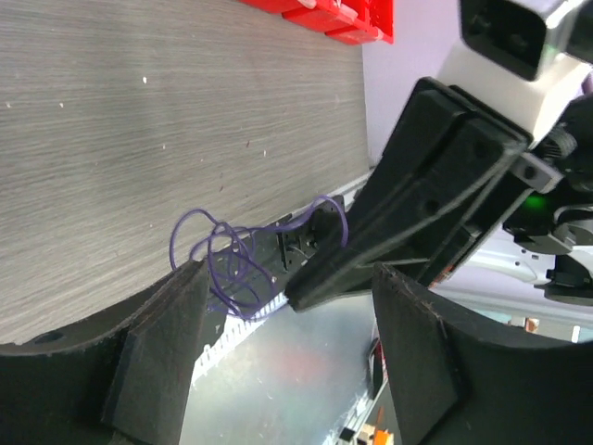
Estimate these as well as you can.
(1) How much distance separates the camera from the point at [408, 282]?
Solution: ~11.6 centimetres
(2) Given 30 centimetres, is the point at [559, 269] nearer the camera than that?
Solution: No
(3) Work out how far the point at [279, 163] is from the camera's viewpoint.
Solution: ~51.4 centimetres
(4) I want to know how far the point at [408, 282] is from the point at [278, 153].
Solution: ~41.6 centimetres
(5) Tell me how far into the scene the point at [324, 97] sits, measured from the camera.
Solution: ~60.5 centimetres
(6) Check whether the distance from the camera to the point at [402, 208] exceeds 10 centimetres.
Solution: Yes
